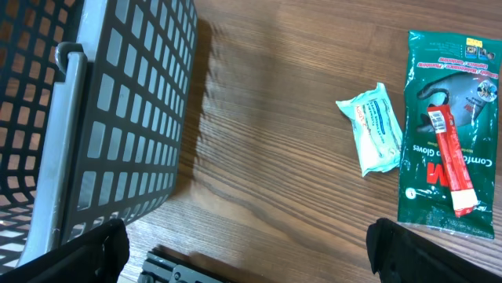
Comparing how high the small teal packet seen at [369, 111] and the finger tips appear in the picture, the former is higher.
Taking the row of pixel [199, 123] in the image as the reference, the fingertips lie below it.
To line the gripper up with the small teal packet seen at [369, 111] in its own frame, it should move 16.8 centimeters to the right and 4.8 centimeters down.
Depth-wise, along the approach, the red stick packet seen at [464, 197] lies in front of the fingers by 20.5 centimeters.
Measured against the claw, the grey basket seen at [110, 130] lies left.
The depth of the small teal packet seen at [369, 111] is 36.2 centimeters.
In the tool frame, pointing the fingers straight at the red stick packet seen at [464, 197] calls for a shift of 29.1 centimeters to the right and 14.7 centimeters down.
